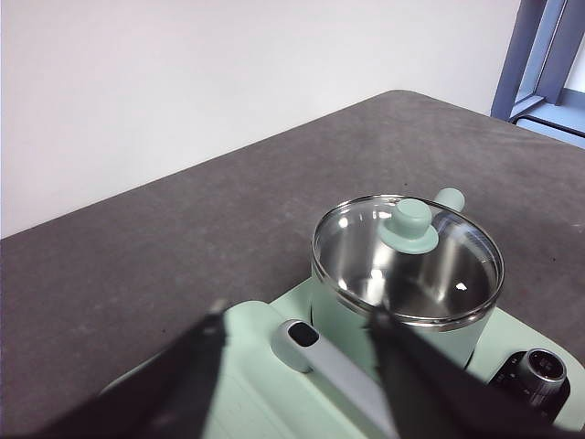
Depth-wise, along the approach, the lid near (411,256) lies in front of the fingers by 8.1 inches.
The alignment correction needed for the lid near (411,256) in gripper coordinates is 3.8 inches right and 3.2 inches down.
